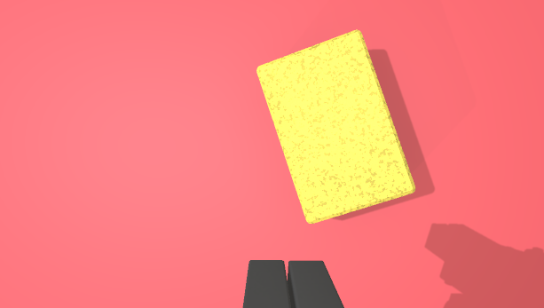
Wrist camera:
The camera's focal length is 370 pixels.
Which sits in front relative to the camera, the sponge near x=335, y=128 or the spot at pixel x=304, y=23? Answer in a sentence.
The sponge near x=335, y=128 is closer to the camera.

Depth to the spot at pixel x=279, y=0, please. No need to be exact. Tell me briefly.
About 243 millimeters.

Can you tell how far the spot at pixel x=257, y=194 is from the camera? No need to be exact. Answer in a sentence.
I'd say 241 millimeters.

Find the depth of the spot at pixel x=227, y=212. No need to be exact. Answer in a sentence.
The spot at pixel x=227, y=212 sits about 242 millimeters away.

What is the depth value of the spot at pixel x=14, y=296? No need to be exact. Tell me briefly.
Somewhere near 256 millimeters.

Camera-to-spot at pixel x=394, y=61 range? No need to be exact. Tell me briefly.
Somewhere near 235 millimeters.

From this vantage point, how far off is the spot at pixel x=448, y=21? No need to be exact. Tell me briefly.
Close to 232 millimeters.

